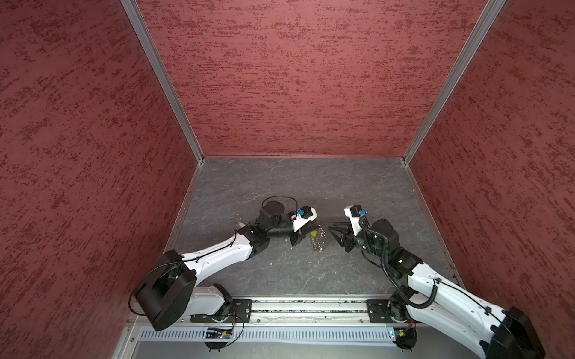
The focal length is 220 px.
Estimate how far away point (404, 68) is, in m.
0.89
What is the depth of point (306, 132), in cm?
113.2
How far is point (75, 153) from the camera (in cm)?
55.8
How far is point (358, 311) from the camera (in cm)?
76.3
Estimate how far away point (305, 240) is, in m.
0.92
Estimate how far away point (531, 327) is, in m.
0.42
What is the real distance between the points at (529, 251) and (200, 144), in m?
1.39
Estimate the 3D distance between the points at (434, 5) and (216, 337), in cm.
133.9
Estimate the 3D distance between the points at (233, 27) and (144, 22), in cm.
31.3
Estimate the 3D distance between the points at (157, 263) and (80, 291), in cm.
32.7
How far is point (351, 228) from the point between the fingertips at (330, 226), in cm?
10.3
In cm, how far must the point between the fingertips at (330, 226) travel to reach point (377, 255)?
18.5
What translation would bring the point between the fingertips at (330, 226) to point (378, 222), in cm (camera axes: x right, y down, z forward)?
11.7, -4.2, -14.6
